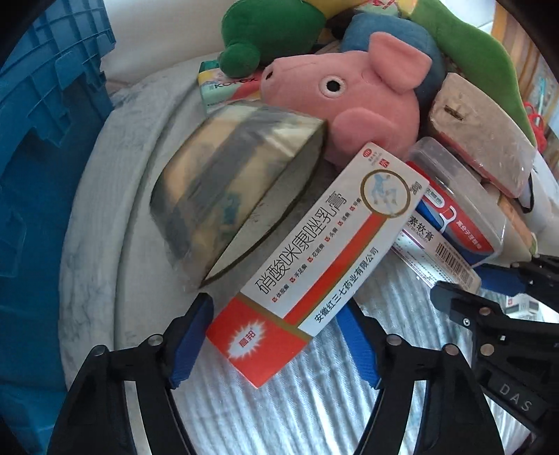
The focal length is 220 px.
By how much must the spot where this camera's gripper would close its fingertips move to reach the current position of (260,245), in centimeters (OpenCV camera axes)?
(-0.9, -3.1, 0.8)

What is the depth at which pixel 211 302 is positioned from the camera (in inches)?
4.17

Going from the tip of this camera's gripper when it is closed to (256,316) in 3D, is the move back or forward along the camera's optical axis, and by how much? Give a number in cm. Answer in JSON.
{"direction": "back", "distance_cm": 3.6}

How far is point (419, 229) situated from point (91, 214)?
11.24 inches

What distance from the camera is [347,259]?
0.299 ft

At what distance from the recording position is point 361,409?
0.09 metres

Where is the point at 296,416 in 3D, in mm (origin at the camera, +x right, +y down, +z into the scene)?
(12, 104, 94)

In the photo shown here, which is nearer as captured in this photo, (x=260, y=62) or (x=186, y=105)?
(x=260, y=62)

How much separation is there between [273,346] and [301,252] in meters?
0.04

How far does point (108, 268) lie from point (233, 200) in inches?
4.84

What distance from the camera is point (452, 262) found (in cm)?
9.6

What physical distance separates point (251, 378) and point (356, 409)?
0.229 ft

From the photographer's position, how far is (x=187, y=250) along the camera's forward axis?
93 mm

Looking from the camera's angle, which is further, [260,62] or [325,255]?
[260,62]

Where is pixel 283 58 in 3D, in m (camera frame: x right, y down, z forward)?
(0.006, -0.124, 0.110)

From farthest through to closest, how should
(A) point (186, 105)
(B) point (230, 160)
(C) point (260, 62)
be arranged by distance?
(A) point (186, 105) > (C) point (260, 62) > (B) point (230, 160)

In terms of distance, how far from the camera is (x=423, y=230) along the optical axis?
104 millimetres

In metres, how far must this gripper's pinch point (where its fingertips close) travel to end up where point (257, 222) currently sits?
0.05

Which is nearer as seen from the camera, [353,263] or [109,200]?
[353,263]

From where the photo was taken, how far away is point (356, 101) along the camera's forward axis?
98 mm

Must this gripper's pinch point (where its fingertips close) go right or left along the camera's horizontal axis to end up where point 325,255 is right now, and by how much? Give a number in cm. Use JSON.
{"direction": "right", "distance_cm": 2.2}

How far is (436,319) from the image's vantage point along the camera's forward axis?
110 millimetres

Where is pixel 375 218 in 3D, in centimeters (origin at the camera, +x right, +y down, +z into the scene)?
(4.6, -1.0, 9.2)

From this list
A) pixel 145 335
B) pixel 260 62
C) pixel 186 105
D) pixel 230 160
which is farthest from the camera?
pixel 186 105

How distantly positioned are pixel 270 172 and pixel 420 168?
8.5 cm

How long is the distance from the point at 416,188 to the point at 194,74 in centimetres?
38.6

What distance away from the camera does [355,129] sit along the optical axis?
10.2 centimetres
